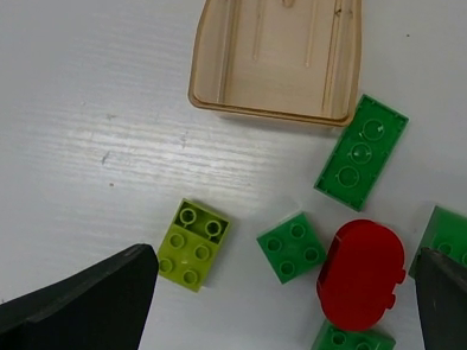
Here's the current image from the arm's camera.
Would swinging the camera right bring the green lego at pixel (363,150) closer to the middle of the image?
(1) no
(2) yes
2
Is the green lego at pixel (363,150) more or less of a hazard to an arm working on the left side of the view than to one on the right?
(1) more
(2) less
2
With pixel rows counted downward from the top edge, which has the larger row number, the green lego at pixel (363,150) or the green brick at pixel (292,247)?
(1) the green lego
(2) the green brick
2
